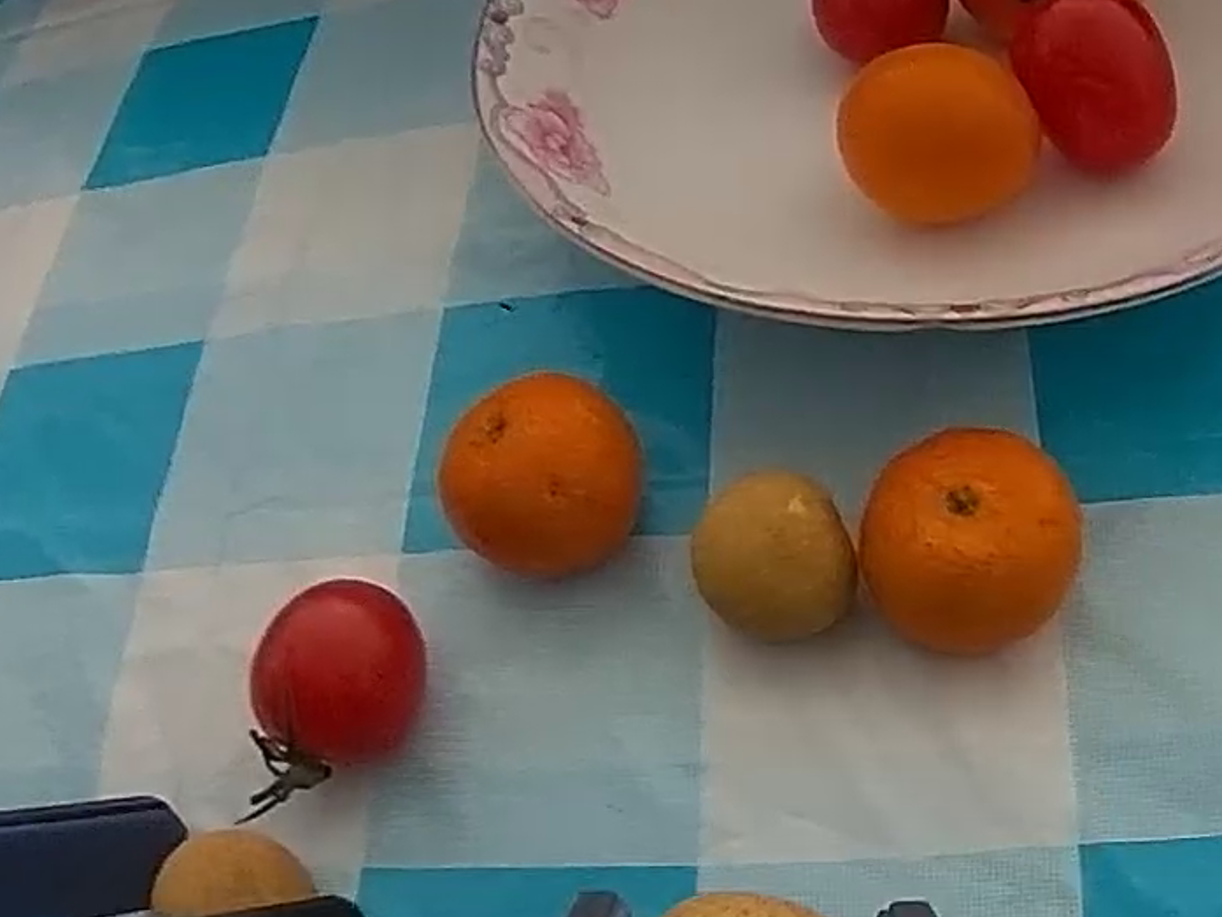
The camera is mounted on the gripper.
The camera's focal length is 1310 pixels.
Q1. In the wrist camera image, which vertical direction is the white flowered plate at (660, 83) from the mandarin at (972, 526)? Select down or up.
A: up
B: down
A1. A

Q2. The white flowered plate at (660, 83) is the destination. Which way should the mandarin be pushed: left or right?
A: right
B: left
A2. B

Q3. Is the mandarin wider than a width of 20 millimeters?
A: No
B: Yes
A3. B

